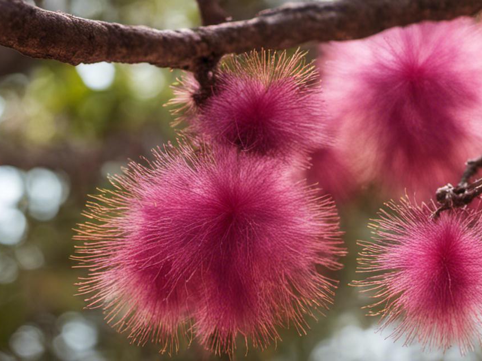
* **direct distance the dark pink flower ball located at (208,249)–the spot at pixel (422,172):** 7.9 cm
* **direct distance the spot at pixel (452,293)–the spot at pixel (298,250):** 4.1 cm
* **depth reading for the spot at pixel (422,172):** 32.6 cm
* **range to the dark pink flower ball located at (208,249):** 27.2 cm
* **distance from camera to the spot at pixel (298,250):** 28.2 cm
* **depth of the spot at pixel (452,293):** 27.4 cm
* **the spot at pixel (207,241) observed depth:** 27.2 cm
